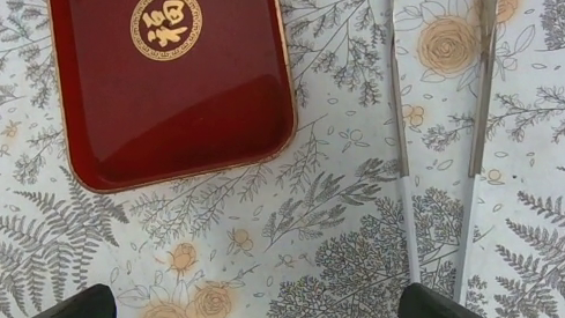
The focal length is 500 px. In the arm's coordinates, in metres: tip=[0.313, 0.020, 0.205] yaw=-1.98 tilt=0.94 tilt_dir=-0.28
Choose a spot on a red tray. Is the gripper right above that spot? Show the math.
Red tray: pixel (169, 90)
Where the gripper would land: (312, 277)
Gap right in the picture ~ -0.103 m
Gap up in the picture ~ 0.136 m
Picture right, in the arm's axes = (cos(yaw), sin(yaw)) = (cos(-1.98), sin(-1.98)) = (-0.398, -0.917)
Picture up, in the arm's axes = (-sin(yaw), cos(yaw)) = (0.917, -0.398)
Move = gap right * picture right + gap up * picture up = -0.103 * (-0.398, -0.917) + 0.136 * (0.917, -0.398) = (0.166, 0.040) m
Goal = tip + move = (0.313, 0.020) + (0.166, 0.040) = (0.479, 0.060) m
Length of the move = sqrt(0.166**2 + 0.040**2) = 0.171 m
Lined up (within 0.02 m)? 0.171 >= 0.02, so no
